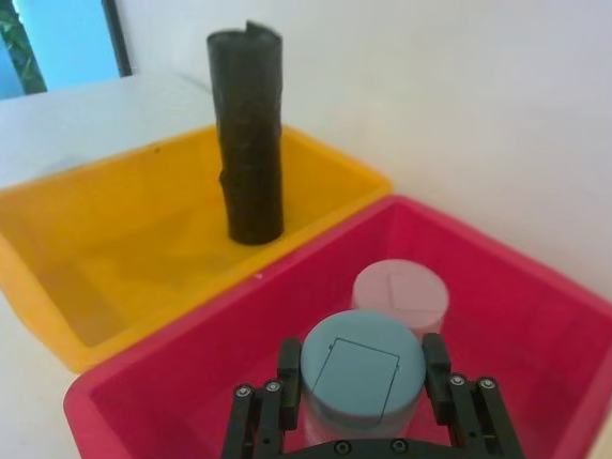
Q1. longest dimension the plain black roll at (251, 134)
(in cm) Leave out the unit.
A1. 16.2

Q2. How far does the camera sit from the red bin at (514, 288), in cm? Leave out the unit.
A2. 27.1

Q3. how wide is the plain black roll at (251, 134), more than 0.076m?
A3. No

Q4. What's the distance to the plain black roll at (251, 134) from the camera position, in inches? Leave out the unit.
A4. 11.5

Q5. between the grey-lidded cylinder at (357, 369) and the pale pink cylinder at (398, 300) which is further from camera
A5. pale pink cylinder

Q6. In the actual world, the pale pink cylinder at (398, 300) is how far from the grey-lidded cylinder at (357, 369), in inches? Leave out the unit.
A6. 2.6

